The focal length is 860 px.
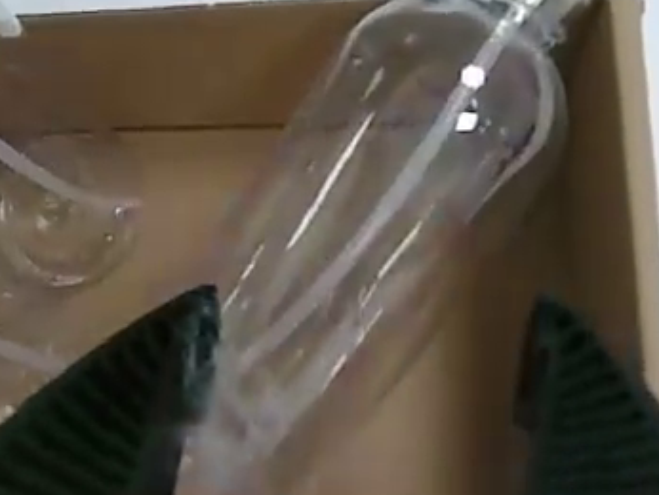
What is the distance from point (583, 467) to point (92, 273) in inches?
6.13

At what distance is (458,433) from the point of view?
8.03 inches

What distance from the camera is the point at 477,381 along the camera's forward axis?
206 mm

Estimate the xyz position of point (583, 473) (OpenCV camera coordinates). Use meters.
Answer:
(0.028, 0.025, 0.098)

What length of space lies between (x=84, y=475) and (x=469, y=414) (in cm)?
12.4

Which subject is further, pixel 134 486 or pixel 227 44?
pixel 227 44

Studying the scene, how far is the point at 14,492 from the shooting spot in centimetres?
9.2

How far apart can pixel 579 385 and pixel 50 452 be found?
0.067 m

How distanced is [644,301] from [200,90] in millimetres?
123

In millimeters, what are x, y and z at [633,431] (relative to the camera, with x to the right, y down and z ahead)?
(36, 22, 106)

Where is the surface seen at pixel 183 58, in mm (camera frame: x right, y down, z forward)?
(-35, -46, 204)

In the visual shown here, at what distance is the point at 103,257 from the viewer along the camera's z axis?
0.224 m

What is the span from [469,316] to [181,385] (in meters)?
0.108

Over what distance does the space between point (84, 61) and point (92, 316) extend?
0.216 feet

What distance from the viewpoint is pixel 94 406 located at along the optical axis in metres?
0.108

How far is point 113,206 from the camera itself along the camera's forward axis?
0.744ft

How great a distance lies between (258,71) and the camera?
8.18 inches

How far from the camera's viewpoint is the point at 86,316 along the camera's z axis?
0.223 meters

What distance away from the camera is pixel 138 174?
0.235 meters
